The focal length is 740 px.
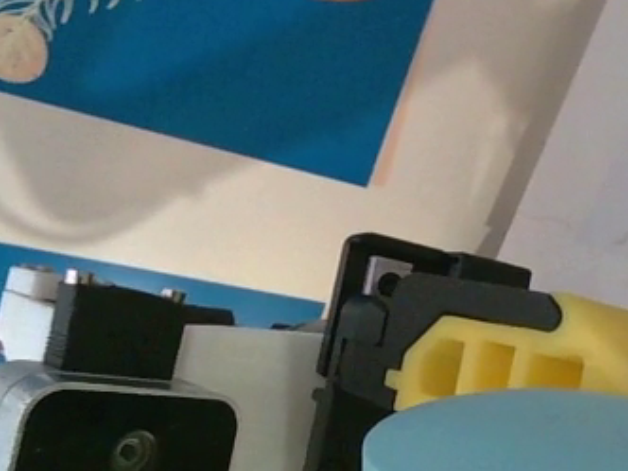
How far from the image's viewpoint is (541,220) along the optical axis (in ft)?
2.09

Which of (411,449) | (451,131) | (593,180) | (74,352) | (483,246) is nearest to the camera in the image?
(411,449)

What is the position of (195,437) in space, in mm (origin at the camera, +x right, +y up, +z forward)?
(-22, -39, 144)

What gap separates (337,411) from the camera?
6.27 inches

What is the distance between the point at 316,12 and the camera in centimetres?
63.0

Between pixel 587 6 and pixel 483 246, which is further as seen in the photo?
pixel 483 246

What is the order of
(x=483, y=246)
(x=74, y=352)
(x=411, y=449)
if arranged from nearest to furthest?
(x=411, y=449) → (x=74, y=352) → (x=483, y=246)

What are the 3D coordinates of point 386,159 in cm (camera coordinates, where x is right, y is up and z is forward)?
(6.9, 7.0, 69.3)

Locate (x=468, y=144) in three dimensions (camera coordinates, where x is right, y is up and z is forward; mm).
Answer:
(148, 87, 705)

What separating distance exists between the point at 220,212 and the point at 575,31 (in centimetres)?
37.0

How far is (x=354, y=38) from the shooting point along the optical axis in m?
0.65

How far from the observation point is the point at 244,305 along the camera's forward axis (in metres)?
0.72

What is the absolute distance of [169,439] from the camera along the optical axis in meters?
0.14

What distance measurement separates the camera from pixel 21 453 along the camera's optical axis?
0.13 metres

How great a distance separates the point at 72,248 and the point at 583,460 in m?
0.64

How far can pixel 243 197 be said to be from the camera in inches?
26.70

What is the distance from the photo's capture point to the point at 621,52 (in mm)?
583

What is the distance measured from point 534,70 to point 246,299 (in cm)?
34.9

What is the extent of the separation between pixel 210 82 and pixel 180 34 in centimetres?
4.3

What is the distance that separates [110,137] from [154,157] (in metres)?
0.04

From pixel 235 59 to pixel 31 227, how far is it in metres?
0.22

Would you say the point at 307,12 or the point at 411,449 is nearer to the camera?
the point at 411,449

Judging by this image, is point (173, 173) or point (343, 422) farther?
point (173, 173)
